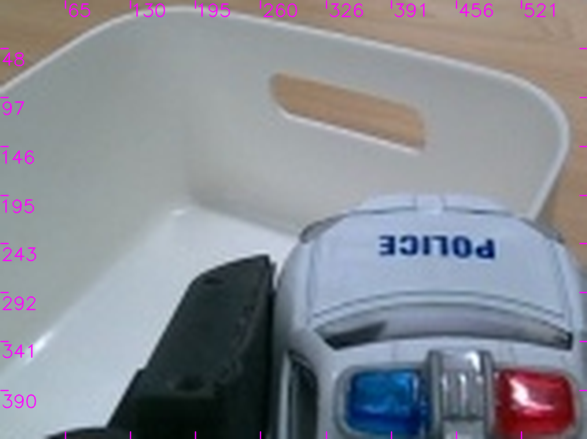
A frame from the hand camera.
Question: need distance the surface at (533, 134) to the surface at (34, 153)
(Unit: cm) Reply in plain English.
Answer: 18.8cm

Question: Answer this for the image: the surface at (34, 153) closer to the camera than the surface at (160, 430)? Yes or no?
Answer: no

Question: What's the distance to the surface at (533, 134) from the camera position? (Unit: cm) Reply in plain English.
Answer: Around 24.9cm.

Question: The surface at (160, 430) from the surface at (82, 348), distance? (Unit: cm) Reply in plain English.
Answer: Roughly 26.9cm in a straight line.

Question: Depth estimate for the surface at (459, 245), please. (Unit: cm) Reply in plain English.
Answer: I'd say 9.0cm.

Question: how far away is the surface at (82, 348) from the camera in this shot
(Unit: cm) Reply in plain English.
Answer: Around 32.8cm.

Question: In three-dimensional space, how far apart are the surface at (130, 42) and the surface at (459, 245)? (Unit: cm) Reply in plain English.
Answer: Approximately 26.8cm.

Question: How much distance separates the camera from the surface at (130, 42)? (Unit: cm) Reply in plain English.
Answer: Somewhere near 33.4cm.

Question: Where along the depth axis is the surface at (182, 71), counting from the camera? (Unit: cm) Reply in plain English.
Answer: About 34.4cm.

